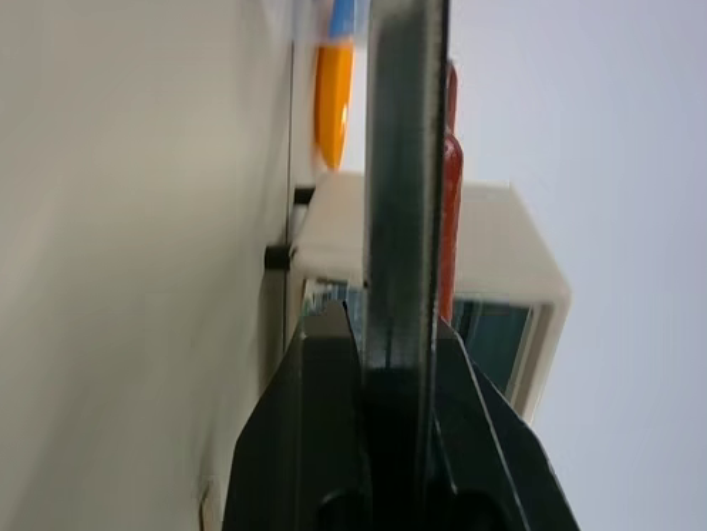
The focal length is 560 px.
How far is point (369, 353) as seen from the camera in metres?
0.064

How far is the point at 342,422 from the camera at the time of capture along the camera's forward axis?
62 mm

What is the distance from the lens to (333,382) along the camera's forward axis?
2.67 inches

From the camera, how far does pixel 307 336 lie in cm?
7.6

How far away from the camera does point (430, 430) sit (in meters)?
0.061
